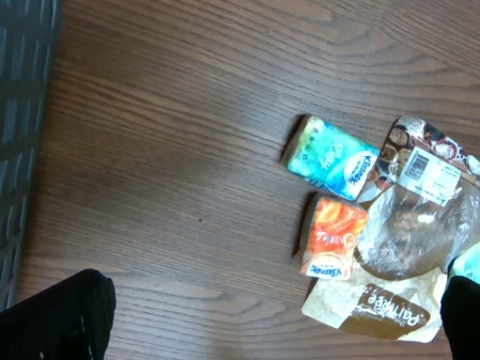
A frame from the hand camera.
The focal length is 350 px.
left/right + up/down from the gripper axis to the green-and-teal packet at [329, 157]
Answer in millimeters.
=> 48 to the right, 54 down
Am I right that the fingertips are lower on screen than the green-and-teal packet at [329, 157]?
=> yes
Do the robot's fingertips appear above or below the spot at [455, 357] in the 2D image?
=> above
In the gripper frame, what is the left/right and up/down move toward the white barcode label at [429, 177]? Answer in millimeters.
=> 144 to the right, 78 down
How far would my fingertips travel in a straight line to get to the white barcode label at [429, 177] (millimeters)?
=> 273
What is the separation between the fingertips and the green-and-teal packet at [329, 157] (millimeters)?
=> 222
